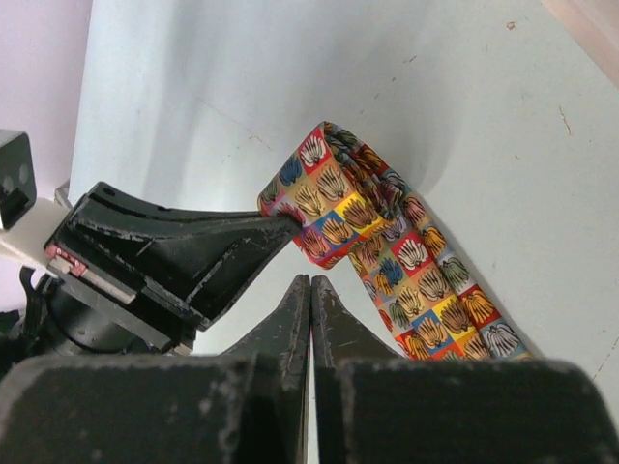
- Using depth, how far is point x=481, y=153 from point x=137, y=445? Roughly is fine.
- Roughly 234 mm
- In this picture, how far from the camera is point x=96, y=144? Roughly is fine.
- Roughly 577 mm
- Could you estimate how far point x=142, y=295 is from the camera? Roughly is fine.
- Roughly 233 mm
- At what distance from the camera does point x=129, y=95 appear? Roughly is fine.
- Roughly 497 mm
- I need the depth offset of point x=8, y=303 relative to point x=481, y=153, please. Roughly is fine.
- Roughly 560 mm
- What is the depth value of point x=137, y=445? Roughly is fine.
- Roughly 30 mm
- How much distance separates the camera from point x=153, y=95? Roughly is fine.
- Roughly 460 mm
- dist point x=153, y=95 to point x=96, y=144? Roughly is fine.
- Roughly 172 mm
